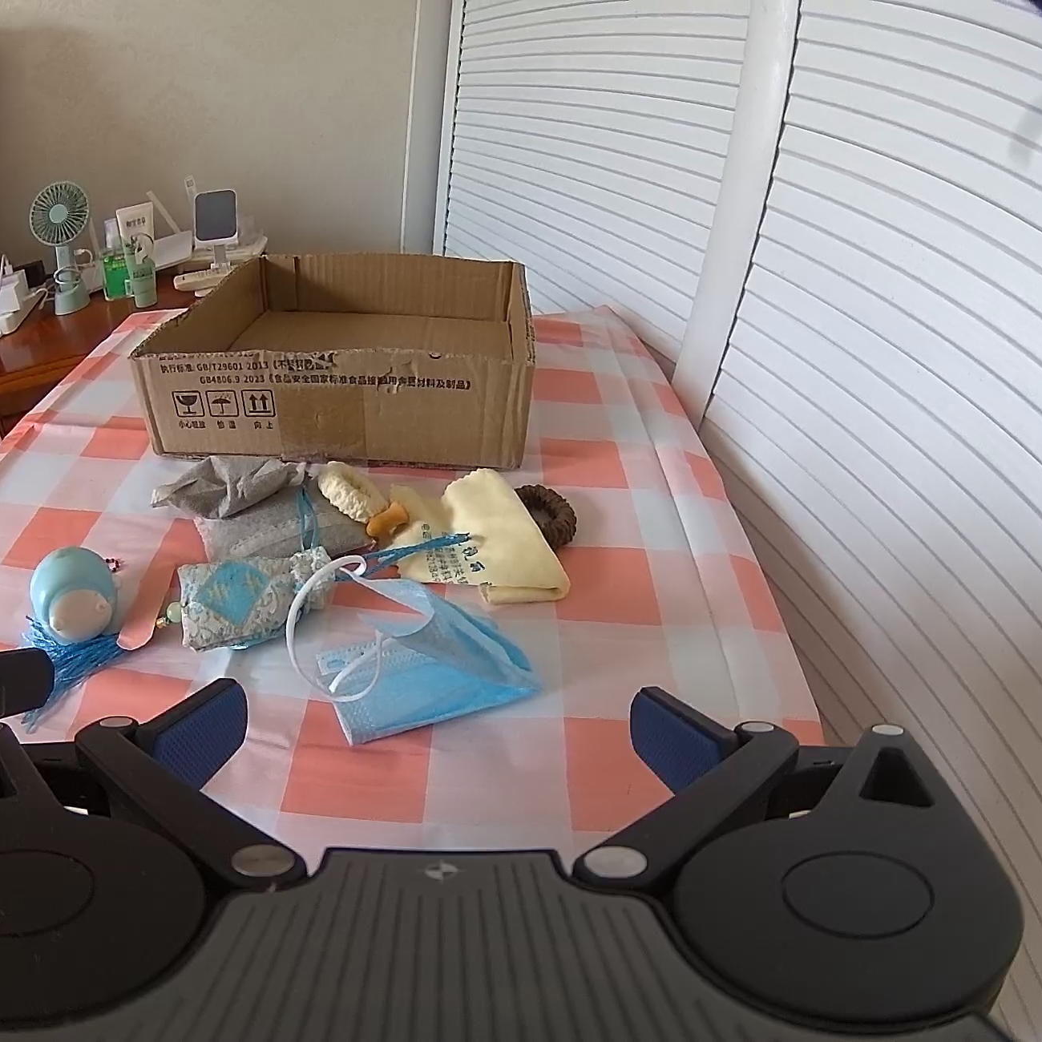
In a horizontally mirrored copy of this shot, the cream scrunchie sits on which side of the light blue round toy, left or right? -> Left.
Suppose a calibration error shifted a marker from the light blue round toy to the patterned blue sachet located at <245, 602>. In which direction is the shift, left or right? -> Right.
Suppose a fan blew on the open cardboard box located at <341, 401> from the side that faces the centre of the picture. Which way would it get pushed, left or right? -> Left.
